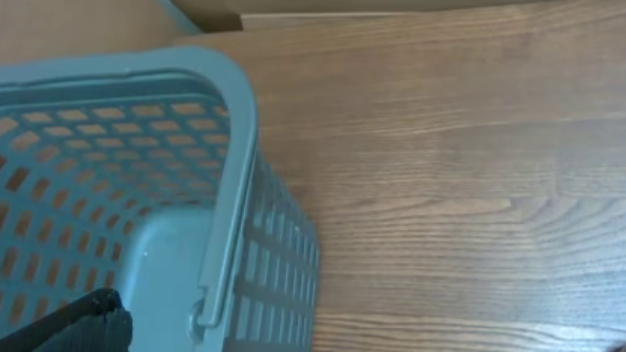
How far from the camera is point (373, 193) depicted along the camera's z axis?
553mm

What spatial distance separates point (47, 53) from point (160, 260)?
11.35 inches

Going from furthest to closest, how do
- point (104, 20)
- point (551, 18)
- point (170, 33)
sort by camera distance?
point (170, 33), point (104, 20), point (551, 18)

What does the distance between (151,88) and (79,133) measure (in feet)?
0.39

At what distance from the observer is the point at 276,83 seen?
65.7cm

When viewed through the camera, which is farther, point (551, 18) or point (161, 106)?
point (551, 18)

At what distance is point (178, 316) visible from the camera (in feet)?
1.88

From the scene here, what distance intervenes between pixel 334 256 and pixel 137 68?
29.7 centimetres

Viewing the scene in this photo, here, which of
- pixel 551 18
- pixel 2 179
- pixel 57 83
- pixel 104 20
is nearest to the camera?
pixel 57 83

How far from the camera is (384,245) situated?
20.76 inches

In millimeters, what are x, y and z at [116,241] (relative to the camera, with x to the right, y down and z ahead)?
(-217, 72, 578)

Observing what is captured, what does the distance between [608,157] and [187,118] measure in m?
0.41

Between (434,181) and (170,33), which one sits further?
(170,33)

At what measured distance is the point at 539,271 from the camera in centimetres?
46.3

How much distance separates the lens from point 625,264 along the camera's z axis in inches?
17.26

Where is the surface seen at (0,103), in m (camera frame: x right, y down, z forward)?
(-0.233, -0.056, 0.390)

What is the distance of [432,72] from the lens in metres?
0.58

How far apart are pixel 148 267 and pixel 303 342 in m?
0.23

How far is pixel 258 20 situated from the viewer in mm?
733

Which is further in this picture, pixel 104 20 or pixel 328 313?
pixel 104 20

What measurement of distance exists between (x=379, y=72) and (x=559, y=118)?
22.1 cm

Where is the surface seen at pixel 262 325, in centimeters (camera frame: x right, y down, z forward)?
(-3.4, 10.3, 35.2)

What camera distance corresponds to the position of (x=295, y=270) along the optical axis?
1.444ft
